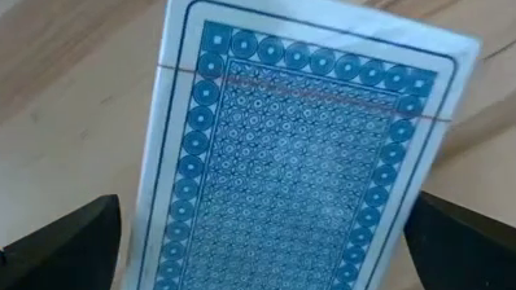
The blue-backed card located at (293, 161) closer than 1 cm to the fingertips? no
